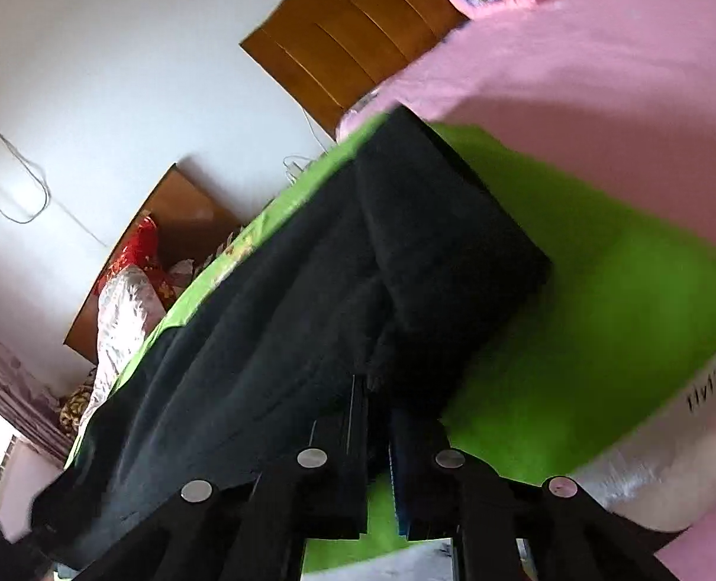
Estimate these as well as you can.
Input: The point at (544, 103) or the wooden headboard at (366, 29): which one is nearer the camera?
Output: the point at (544, 103)
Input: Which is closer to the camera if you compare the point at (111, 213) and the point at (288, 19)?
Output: the point at (288, 19)
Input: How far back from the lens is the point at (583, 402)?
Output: about 9 centimetres
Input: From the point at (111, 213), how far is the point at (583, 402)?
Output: about 209 centimetres
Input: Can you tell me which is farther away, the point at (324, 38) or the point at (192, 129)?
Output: the point at (192, 129)
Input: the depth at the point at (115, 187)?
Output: about 153 centimetres
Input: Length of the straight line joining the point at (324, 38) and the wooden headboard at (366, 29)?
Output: about 18 centimetres
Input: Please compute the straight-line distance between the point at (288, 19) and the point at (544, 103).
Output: about 132 centimetres
